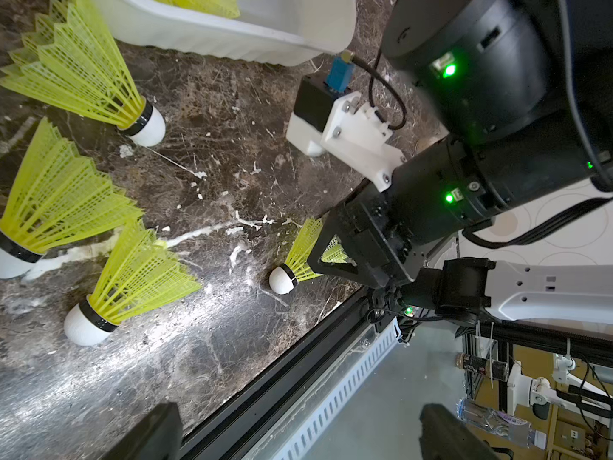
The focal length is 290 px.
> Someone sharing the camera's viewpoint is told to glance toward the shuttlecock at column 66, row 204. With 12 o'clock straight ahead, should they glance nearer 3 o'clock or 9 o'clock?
9 o'clock
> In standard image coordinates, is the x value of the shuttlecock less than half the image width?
Yes
